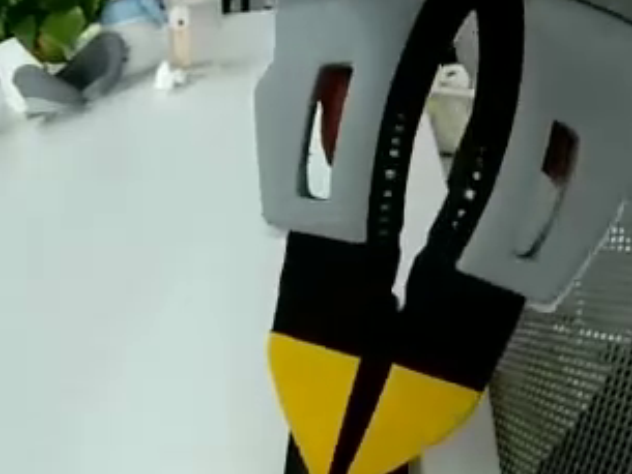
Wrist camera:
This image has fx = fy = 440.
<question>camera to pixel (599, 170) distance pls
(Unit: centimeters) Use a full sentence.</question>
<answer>The camera is separated from pixel (599, 170) by 6.7 cm.</answer>
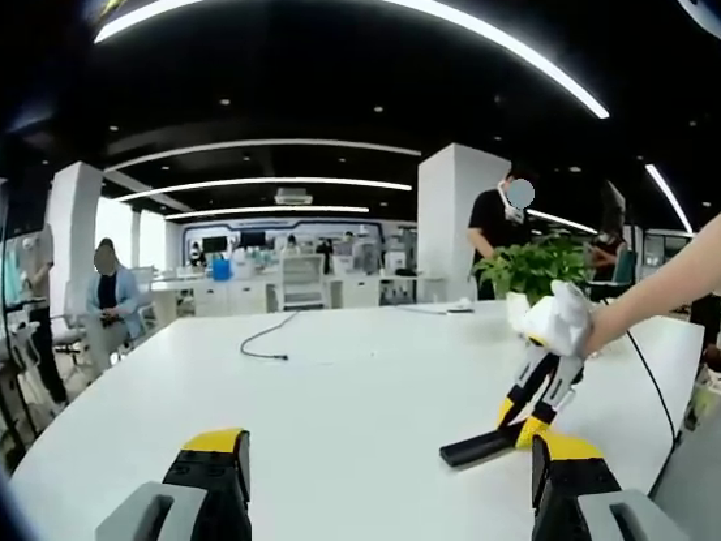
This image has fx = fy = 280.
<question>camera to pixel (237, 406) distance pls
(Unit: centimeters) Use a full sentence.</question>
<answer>The camera is separated from pixel (237, 406) by 37.7 cm.</answer>
